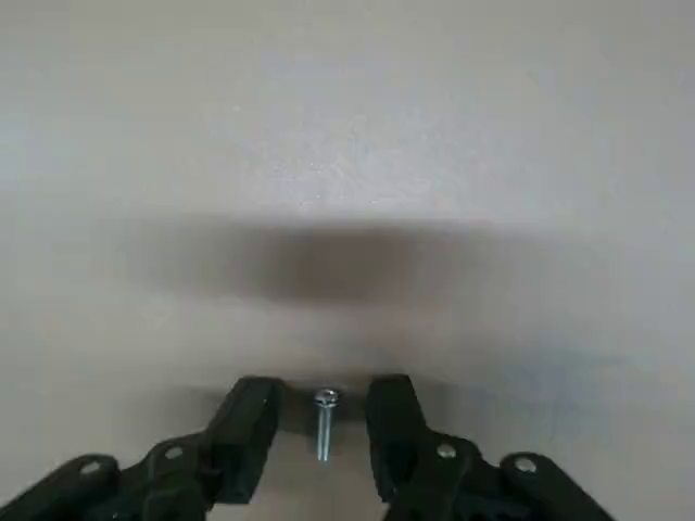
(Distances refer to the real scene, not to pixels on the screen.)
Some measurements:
<question>What's the length of the vector from the spot at (404, 37) to the spot at (313, 251)?</question>
<answer>82 mm</answer>
<question>Point to the table. (Use 'n/a' if it's out of view.)</question>
<answer>(348, 130)</answer>
<question>How far is the spot at (293, 310) from where the picture was taken?</question>
<answer>158 mm</answer>
<question>Where along the depth axis is the screw at (326, 420), counting from the camera? (Use 'n/a' if it's out of view.)</question>
<answer>158 mm</answer>
